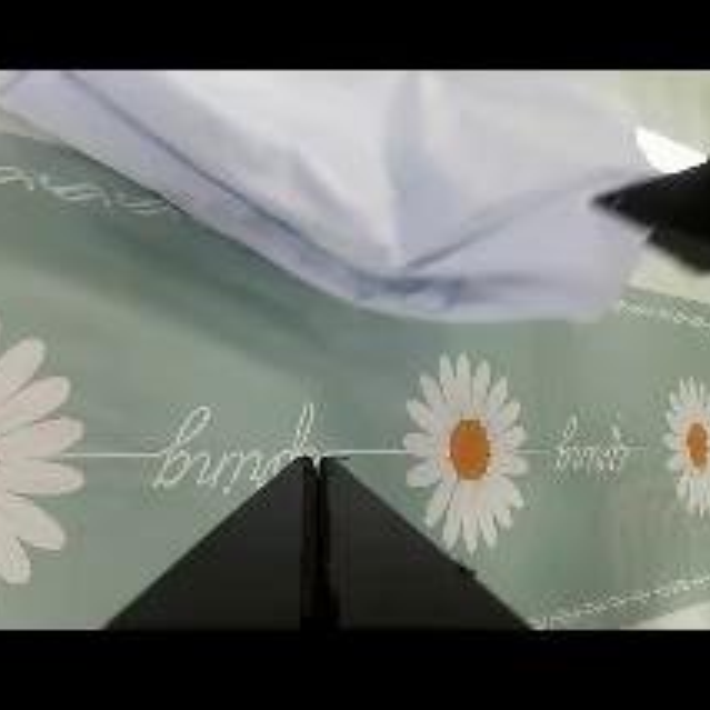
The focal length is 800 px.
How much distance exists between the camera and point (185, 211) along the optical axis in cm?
38.3

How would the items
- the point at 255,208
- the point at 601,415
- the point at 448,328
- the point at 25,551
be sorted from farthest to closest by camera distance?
the point at 601,415 → the point at 448,328 → the point at 255,208 → the point at 25,551

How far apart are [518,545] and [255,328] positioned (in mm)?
243

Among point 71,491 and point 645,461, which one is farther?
point 645,461

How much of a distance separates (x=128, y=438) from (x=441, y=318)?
222 millimetres

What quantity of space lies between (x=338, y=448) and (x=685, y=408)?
1.347 ft

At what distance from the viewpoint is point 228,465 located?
38.1 centimetres

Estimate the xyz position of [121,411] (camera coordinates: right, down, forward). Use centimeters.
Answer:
(-10.2, 2.5, 34.7)

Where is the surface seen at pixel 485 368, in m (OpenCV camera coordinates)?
(0.085, 0.009, 0.526)

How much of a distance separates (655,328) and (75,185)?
515mm

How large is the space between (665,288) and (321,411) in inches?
16.47

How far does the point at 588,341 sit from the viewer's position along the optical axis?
61.7cm

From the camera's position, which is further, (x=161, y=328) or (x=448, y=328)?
(x=448, y=328)

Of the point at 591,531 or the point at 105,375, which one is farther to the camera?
the point at 591,531

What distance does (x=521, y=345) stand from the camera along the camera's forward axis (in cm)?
55.8

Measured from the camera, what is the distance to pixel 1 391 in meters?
0.313

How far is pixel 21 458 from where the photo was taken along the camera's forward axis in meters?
0.315

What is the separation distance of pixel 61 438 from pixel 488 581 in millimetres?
291

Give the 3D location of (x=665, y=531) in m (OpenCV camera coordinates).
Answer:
(0.253, 0.145, 0.662)

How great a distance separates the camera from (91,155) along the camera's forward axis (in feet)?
1.159

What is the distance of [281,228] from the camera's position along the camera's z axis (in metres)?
0.421

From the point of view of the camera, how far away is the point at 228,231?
0.399 metres

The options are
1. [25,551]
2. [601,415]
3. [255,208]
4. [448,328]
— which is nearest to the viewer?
[25,551]
